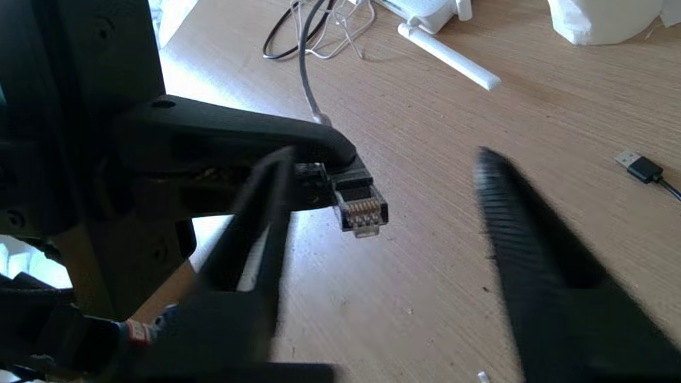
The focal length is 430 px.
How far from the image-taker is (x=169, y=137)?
0.483 ft

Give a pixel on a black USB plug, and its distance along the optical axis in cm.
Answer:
[637,166], 29.9 cm

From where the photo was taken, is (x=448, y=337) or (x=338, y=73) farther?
(x=338, y=73)

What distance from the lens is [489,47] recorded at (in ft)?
1.394

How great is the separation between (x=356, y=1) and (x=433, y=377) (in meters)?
0.483

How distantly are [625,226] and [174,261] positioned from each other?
290mm

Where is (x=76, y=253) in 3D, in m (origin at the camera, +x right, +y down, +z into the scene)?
(-0.098, 0.023, 0.163)

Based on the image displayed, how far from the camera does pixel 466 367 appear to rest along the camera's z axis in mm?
321

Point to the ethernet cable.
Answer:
(360, 203)

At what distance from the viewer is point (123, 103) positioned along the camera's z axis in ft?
0.522

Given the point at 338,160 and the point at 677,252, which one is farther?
the point at 677,252

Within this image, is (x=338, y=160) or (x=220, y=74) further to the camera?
(x=220, y=74)

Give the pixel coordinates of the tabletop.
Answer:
(590, 99)

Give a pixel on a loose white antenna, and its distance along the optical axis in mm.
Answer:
[446, 55], 422 mm

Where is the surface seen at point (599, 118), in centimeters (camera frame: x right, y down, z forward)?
(20.6, -5.8, 33.3)

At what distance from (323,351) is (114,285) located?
26.7cm

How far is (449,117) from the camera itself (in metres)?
0.419

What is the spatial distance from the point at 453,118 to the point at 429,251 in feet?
0.441

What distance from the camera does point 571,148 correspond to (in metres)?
0.337

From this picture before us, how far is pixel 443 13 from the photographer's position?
46.1 cm

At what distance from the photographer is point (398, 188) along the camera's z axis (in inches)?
16.67
